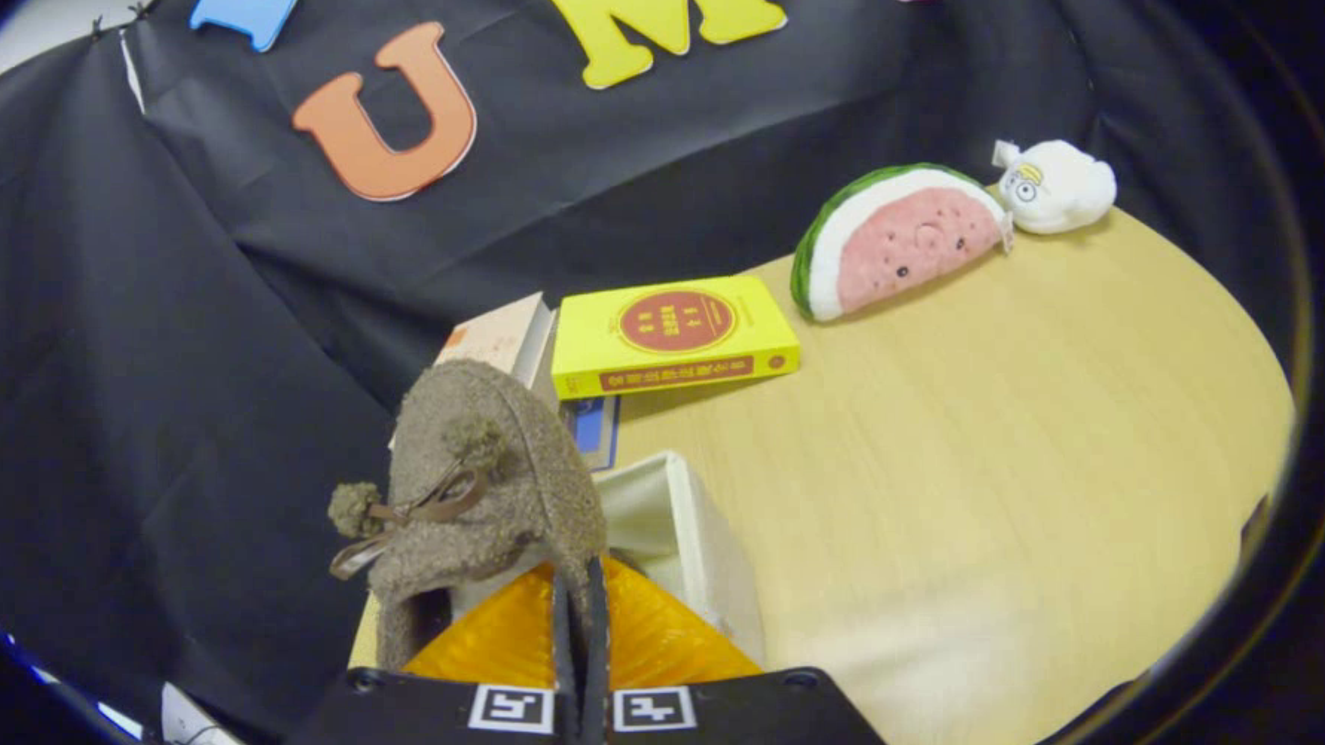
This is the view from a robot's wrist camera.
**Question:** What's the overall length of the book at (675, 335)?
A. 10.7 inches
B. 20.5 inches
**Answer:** A.

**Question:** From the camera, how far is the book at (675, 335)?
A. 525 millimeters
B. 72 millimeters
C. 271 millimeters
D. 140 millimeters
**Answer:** A.

